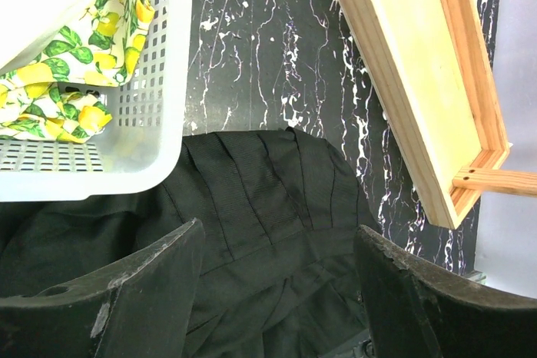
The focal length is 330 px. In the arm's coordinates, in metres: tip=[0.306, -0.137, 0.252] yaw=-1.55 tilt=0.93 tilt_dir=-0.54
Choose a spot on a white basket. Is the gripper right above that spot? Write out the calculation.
White basket: pixel (14, 170)
Spot straight below the gripper: (169, 188)
Gap right in the picture ≈ -0.101 m
Gap up in the picture ≈ 0.020 m
Picture right, in the arm's axes = (cos(yaw), sin(yaw)) = (cos(-1.55), sin(-1.55)) = (0.021, -1.000)
Picture up, in the arm's axes = (-sin(yaw), cos(yaw)) = (1.000, 0.021)
Move = gap right × picture right + gap up × picture up = -0.101 × (0.021, -1.000) + 0.020 × (1.000, 0.021) = (0.018, 0.101) m
Goal = tip + move = (0.306, -0.137) + (0.018, 0.101) = (0.324, -0.036) m
Distance to move = √(0.018² + 0.101²) = 0.103 m
Lined up (within 0.02 m)? 0.103 ≥ 0.02, so no
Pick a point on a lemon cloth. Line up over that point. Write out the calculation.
Lemon cloth: pixel (17, 109)
Spot straight below the gripper: (169, 188)
Gap right in the picture ≈ -0.099 m
Gap up in the picture ≈ 0.061 m
Picture right, in the arm's axes = (cos(yaw), sin(yaw)) = (cos(-1.55), sin(-1.55)) = (0.021, -1.000)
Picture up, in the arm's axes = (-sin(yaw), cos(yaw)) = (1.000, 0.021)
Move = gap right × picture right + gap up × picture up = -0.099 × (0.021, -1.000) + 0.061 × (1.000, 0.021) = (0.059, 0.100) m
Goal = tip + move = (0.306, -0.137) + (0.059, 0.100) = (0.365, -0.037) m
Distance to move = √(0.059² + 0.100²) = 0.116 m
Already lined up (within 0.02 m)? 0.116 ≥ 0.02, so no
